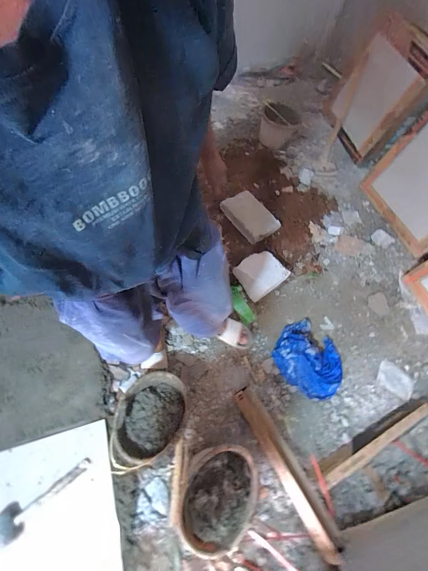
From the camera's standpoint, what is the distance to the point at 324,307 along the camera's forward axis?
137.9 cm

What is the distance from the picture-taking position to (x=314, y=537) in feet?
2.988

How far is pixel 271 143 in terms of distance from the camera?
1888mm

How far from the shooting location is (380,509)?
101.4 cm

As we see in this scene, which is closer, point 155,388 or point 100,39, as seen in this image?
point 100,39

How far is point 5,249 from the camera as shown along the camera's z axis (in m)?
0.203

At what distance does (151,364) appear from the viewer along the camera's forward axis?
114.1 centimetres

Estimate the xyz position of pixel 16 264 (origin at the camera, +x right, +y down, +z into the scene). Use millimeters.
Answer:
(-161, -17, 216)

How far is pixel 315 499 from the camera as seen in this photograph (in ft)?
3.112

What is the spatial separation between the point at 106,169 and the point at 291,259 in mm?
1406

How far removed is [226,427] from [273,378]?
29.5cm

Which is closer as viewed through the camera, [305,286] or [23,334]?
[23,334]

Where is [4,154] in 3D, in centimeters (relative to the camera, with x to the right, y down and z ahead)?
(-13.5, -8.5, 17.0)

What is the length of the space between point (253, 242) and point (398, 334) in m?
0.880

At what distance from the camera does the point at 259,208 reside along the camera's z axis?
5.053ft

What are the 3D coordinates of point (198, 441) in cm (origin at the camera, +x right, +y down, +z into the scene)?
(-6.3, 63.2, 107.1)

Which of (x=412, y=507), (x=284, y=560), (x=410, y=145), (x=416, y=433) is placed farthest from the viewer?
(x=410, y=145)

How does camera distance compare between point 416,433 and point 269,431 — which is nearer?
point 269,431

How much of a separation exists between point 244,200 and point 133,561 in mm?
1636

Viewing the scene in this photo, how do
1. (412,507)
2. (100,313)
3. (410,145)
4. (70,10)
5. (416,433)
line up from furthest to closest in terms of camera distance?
(410,145), (416,433), (412,507), (100,313), (70,10)

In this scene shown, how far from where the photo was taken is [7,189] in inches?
7.09

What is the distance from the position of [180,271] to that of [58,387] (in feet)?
2.747

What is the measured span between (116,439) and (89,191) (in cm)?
92.1
